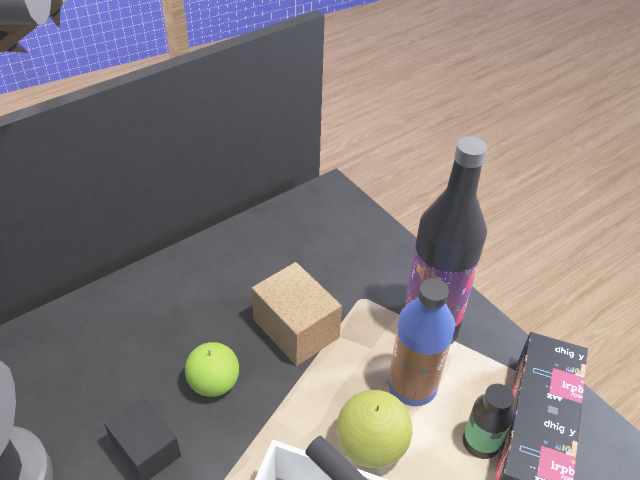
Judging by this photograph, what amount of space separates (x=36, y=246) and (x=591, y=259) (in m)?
1.699

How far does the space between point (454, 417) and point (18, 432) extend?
0.493 m

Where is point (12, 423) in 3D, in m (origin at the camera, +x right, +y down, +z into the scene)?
(-0.297, 0.177, 0.664)

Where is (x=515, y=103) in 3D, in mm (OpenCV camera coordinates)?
(763, -533, 2682)

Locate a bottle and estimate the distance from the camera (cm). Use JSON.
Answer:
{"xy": [421, 345], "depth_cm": 73.7}

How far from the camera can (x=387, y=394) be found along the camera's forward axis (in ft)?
2.481

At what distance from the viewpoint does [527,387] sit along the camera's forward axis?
0.770 metres

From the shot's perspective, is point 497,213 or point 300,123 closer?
point 300,123

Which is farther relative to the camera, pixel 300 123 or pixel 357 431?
pixel 300 123

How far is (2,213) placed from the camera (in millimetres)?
865

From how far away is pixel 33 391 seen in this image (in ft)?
2.711

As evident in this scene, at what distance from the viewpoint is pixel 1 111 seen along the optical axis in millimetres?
2562

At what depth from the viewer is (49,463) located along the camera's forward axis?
2.441 feet

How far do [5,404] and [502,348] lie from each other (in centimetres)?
58.4

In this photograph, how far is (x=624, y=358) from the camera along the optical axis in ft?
6.102

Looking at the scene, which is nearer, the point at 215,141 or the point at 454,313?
the point at 454,313

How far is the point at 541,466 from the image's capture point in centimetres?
70.5
